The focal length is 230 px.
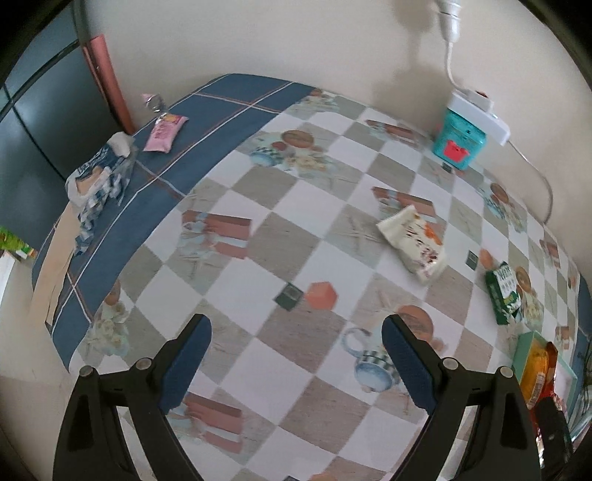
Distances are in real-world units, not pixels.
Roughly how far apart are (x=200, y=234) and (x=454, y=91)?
0.436 meters

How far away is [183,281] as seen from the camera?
0.733 ft

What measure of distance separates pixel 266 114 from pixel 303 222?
24.0 centimetres

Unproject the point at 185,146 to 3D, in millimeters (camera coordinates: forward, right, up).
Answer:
(317, -181, 180)

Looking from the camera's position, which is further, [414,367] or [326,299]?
[326,299]

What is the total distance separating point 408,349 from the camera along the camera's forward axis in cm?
7.9

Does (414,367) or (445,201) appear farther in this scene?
(445,201)

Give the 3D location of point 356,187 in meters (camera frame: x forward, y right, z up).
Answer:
(0.277, 0.080, 0.086)

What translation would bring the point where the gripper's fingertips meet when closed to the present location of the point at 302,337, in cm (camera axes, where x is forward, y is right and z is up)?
(7.3, 0.8, -4.3)

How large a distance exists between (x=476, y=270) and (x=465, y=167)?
7.88 inches

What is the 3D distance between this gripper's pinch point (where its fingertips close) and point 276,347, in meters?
0.087

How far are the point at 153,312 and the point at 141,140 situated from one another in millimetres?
358

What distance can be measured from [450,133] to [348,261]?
281mm

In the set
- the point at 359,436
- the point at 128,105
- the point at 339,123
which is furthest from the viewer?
the point at 128,105

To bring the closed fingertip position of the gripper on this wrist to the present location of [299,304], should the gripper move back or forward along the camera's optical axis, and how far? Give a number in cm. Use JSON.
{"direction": "forward", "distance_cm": 8.6}

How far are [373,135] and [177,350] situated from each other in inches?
15.39

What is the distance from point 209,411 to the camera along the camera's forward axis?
0.551ft

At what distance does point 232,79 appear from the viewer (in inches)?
17.15

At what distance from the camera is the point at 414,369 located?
7.3 cm

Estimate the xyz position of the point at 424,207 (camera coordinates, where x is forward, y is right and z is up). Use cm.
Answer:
(26.7, 17.5, 6.3)

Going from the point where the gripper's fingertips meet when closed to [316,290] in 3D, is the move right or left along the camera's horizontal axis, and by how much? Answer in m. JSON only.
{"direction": "right", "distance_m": 0.022}

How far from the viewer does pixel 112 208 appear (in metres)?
0.266

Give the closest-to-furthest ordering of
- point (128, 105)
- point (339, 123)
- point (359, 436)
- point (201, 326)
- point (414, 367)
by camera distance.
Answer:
point (414, 367), point (201, 326), point (359, 436), point (339, 123), point (128, 105)

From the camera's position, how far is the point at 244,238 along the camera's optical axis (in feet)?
0.804

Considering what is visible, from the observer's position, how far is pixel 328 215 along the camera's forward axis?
25.9 centimetres

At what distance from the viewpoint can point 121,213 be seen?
0.855 ft

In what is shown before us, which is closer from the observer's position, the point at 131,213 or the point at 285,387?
the point at 285,387
